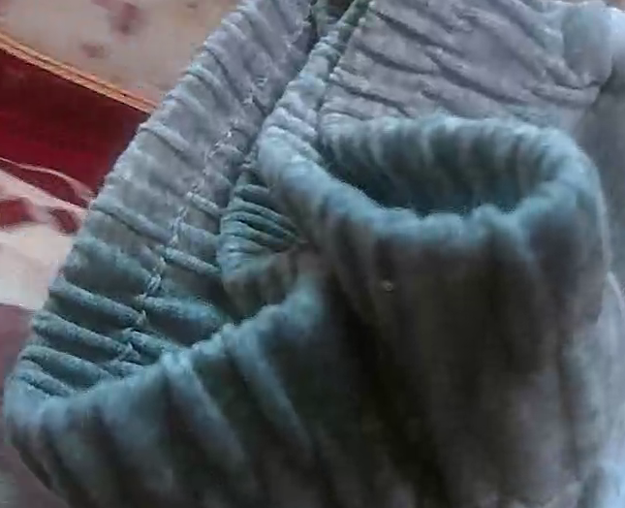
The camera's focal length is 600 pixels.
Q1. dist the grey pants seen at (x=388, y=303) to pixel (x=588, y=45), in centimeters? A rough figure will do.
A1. 6 cm

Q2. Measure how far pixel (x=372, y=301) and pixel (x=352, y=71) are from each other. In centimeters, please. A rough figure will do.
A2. 4 cm

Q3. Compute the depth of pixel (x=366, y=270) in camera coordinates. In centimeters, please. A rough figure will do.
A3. 6 cm

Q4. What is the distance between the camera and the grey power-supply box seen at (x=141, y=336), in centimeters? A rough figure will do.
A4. I can't spot any grey power-supply box.

